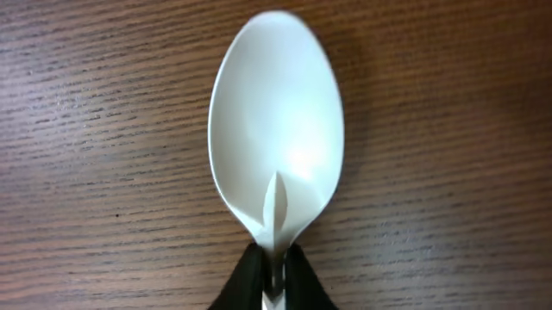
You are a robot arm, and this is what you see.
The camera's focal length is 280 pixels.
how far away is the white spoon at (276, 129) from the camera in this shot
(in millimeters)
About 83 millimeters from the camera.
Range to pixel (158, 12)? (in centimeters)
It's about 8.2 centimeters away.
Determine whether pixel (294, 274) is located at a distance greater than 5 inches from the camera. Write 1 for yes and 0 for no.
0
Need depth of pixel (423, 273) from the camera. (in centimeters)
Close to 9.8 centimeters.
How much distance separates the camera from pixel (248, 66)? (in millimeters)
Depth: 79 millimeters.
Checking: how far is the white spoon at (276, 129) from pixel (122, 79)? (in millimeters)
Roughly 50 millimeters.
